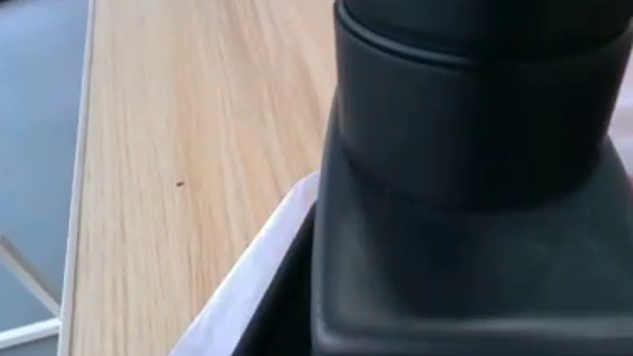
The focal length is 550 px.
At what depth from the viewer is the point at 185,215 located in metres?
0.28

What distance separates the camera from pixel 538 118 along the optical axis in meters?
0.06

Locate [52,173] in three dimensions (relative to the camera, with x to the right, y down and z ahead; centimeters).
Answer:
(-89.4, -0.7, 204.9)

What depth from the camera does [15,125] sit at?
233.4 centimetres

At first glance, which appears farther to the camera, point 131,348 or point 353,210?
point 131,348

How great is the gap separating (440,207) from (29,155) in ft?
7.74

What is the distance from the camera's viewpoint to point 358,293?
0.06 meters

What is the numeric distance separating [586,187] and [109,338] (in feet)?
0.69

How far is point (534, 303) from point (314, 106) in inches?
11.34

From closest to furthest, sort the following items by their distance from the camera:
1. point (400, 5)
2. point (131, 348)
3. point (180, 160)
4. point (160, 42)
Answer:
point (400, 5)
point (131, 348)
point (180, 160)
point (160, 42)

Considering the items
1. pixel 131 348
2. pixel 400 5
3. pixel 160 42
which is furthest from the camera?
pixel 160 42

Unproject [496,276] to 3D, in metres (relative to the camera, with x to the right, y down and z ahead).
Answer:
(0.020, 0.011, 0.058)

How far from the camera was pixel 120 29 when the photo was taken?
49.1 centimetres

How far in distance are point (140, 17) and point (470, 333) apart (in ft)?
1.64

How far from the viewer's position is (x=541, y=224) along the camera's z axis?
6.2cm

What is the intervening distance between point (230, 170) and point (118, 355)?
11.4 centimetres

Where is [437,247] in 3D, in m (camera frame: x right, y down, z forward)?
(0.014, 0.008, 0.062)

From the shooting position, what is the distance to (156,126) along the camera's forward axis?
35.4cm

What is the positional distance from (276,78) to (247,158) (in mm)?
86

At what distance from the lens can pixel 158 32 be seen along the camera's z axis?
47.1cm

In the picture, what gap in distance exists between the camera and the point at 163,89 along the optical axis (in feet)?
1.28

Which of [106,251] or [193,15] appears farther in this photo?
[193,15]

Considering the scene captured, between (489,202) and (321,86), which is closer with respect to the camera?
(489,202)
